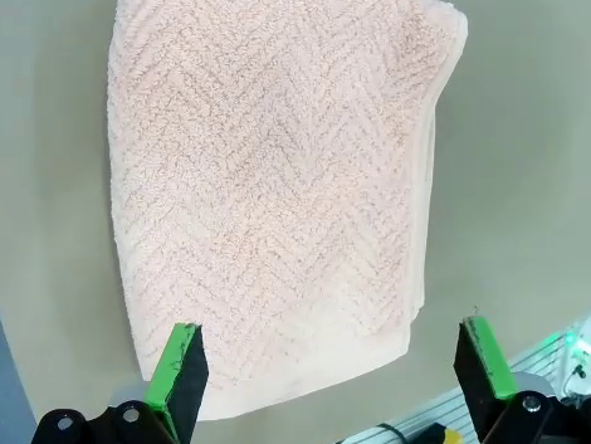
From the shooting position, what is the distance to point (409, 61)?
0.262 metres

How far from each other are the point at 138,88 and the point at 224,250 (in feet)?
0.329

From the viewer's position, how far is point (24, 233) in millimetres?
231

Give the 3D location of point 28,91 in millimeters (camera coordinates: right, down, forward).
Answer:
(-148, -69, 213)

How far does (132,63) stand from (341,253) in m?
0.169

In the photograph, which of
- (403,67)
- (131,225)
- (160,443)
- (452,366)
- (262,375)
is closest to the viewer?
(160,443)

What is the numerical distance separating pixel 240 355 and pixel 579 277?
49.1 centimetres

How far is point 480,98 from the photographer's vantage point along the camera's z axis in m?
0.363

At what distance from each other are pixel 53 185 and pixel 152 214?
64 mm

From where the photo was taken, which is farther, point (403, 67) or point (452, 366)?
point (452, 366)

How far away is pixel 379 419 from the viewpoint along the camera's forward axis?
40.8 cm

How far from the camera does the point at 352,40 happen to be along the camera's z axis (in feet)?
0.806

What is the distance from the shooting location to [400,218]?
0.992 ft

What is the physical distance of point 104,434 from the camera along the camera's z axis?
105 mm

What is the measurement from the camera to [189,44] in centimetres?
21.2

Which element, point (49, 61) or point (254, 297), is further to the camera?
point (254, 297)

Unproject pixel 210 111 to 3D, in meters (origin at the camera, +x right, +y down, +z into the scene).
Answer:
(-0.044, -0.056, 0.227)

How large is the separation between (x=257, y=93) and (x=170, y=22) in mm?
60

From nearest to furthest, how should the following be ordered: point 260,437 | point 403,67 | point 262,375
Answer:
point 403,67 < point 262,375 < point 260,437

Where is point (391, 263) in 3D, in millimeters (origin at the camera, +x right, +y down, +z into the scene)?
(67, 29, 311)

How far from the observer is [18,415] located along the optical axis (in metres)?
1.140

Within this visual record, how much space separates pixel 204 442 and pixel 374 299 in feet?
0.567

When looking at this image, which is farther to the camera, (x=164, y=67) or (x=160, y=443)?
(x=164, y=67)
